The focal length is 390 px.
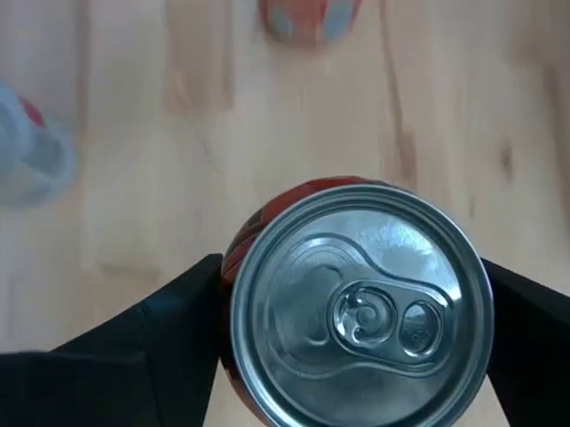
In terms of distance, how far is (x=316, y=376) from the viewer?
7.6 cm

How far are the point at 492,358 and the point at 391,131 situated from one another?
6.95 inches

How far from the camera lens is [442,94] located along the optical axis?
0.24 meters

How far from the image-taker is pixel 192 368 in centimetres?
7.9

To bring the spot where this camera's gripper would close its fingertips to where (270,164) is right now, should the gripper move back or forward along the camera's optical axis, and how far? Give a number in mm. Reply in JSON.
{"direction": "forward", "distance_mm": 126}

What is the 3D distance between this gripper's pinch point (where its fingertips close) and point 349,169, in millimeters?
135

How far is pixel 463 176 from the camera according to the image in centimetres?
23.4

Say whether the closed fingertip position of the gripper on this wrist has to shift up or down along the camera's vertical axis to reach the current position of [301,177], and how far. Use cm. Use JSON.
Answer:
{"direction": "up", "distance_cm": 3.9}

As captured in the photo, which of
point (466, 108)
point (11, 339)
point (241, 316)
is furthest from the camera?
point (466, 108)

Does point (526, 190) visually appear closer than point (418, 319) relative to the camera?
No

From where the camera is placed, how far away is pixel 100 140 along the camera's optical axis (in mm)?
234

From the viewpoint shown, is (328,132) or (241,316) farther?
(328,132)

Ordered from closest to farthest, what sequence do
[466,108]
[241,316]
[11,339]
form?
[241,316] < [11,339] < [466,108]

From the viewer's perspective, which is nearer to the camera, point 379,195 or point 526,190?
point 379,195

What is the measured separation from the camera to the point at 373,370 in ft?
0.25

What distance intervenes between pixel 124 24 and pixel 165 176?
10.2cm

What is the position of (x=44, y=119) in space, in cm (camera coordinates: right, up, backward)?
(-13.0, 5.1, -22.0)

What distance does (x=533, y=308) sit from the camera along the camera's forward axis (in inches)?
2.79

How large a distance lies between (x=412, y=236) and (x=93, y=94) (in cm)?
22.4

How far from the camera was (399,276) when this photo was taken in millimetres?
80

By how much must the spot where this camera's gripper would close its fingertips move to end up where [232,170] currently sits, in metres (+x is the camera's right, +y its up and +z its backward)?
(-0.051, 0.043, -0.125)

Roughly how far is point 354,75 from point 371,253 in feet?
0.63

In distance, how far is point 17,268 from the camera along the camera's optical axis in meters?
0.22

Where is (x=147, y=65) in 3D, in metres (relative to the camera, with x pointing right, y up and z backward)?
(-0.083, 0.090, -0.242)

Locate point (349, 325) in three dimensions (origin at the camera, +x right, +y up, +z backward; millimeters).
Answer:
(13, -23, -77)

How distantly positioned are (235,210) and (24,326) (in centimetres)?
12.7

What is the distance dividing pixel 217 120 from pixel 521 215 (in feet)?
0.65
